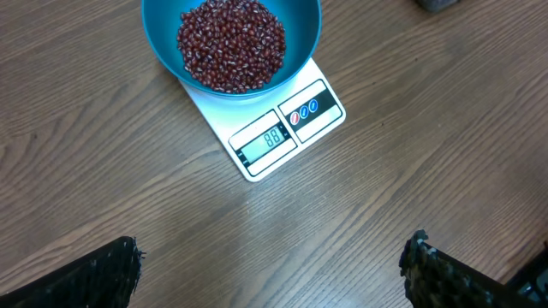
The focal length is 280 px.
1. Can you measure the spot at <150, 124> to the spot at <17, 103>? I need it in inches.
5.9 in
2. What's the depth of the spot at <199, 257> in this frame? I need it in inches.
12.8 in
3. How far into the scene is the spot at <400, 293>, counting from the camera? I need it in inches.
13.9 in
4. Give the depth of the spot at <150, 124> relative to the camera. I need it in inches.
13.2 in
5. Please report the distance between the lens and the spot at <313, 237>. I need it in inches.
13.6 in
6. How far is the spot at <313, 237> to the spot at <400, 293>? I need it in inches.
5.3 in
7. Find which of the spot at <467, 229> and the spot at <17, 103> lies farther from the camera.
the spot at <467, 229>
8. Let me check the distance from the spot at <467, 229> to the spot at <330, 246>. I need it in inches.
7.8 in
